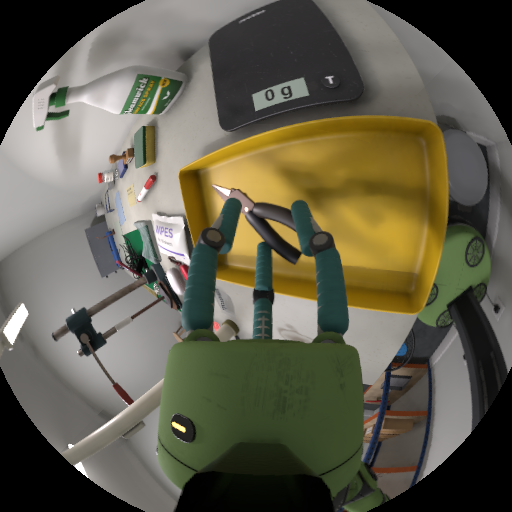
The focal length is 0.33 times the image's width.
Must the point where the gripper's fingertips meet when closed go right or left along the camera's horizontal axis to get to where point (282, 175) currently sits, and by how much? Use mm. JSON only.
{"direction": "right", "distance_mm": 21}

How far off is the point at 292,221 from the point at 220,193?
7.9 centimetres

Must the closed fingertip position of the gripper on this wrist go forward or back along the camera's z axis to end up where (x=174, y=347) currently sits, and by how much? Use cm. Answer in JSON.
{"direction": "back", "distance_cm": 8.3}

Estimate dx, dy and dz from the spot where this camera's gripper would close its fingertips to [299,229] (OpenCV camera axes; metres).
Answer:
(0.019, 0.004, -0.028)

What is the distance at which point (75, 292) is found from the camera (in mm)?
1155

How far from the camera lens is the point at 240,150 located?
167 mm

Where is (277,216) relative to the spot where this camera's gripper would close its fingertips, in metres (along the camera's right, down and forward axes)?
(0.010, -0.011, 0.004)

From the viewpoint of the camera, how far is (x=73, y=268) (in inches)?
44.99

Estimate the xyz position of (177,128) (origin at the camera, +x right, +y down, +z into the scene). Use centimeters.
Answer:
(-14.2, -23.1, 21.9)

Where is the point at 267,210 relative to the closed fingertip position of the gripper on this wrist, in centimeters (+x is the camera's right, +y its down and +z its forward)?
(0.2, -1.7, 0.6)

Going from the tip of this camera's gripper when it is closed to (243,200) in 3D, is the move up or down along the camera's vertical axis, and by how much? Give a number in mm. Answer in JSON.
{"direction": "up", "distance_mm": 29}

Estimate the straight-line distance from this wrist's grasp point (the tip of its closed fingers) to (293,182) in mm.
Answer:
75

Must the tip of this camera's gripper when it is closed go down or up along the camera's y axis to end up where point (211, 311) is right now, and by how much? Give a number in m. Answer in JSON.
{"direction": "down", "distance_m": 0.043}

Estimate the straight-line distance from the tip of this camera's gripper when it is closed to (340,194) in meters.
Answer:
0.086

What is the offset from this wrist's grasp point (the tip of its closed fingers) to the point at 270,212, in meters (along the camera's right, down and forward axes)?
(0.004, -0.015, 0.006)

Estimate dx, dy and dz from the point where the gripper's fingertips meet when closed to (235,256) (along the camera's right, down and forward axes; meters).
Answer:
(-0.039, 0.021, 0.129)

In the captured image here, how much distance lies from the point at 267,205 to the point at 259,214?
0.011 m

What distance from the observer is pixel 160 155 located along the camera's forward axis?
272 mm

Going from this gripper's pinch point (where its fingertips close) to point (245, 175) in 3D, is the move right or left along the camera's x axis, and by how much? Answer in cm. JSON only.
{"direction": "left", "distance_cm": 2.0}
